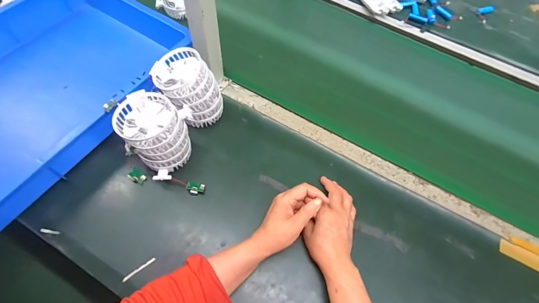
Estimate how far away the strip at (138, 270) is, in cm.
46.9
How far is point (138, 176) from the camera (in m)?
0.533
